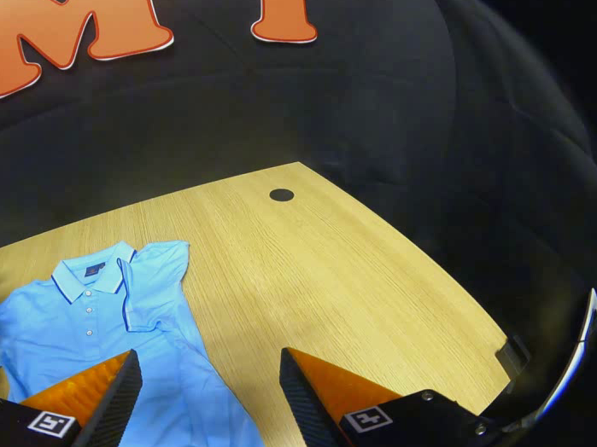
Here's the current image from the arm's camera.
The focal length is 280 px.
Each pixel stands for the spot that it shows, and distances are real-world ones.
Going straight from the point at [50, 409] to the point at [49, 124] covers 51.0 centimeters.
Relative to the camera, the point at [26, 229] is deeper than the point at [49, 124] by 9.4 centimeters.
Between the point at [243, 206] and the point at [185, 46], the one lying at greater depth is the point at [243, 206].
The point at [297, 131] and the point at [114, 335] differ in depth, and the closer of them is the point at [114, 335].
